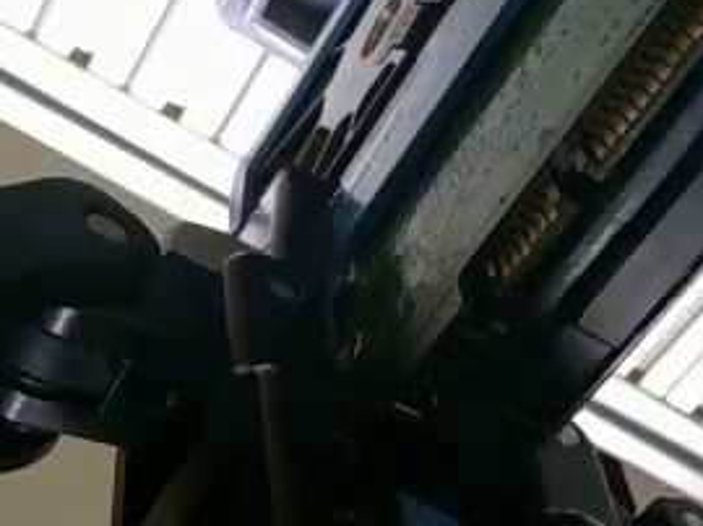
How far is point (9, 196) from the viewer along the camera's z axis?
0.11 metres

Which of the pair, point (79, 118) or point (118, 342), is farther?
point (79, 118)

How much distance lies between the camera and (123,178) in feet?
1.39

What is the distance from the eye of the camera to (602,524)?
103mm

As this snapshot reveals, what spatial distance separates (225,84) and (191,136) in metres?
0.03

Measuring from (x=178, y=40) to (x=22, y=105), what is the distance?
0.228 ft

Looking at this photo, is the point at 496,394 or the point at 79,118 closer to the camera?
the point at 496,394

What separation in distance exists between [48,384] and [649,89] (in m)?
0.07

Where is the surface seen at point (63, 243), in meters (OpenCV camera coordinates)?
(-0.029, -0.002, 0.105)

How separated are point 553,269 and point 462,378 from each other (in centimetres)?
1.6

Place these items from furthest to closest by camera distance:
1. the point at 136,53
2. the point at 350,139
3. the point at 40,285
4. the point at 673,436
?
the point at 673,436
the point at 136,53
the point at 350,139
the point at 40,285

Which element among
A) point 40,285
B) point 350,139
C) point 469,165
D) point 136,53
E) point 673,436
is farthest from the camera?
point 673,436

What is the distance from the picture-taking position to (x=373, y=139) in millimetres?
151

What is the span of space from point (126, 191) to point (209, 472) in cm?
33.6

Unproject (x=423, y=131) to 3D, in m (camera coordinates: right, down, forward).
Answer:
(0.009, -0.017, 0.132)

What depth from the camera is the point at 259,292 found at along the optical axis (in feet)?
0.38

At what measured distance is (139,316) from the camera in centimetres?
11.0

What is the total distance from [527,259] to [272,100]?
307mm

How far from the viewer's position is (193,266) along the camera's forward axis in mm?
121

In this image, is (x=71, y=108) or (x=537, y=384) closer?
(x=537, y=384)

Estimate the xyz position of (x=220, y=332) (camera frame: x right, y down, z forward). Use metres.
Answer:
(-0.015, 0.008, 0.116)

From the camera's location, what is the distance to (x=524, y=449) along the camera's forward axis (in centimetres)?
11.8

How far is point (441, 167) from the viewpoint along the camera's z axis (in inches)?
5.04
